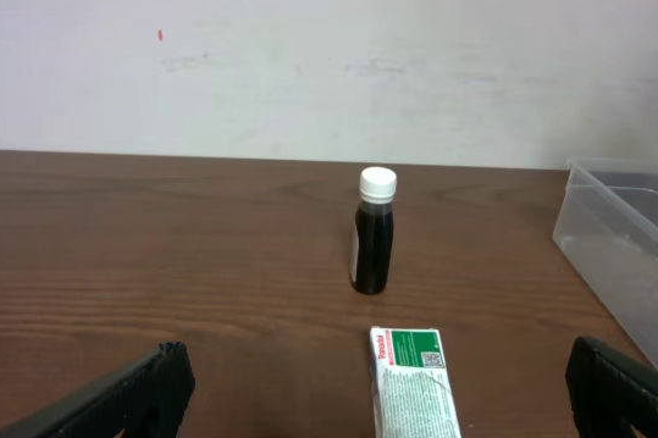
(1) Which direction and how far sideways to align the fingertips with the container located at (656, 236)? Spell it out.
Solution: Right by twenty-three centimetres.
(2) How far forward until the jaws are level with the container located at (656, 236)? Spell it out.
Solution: Twenty centimetres.
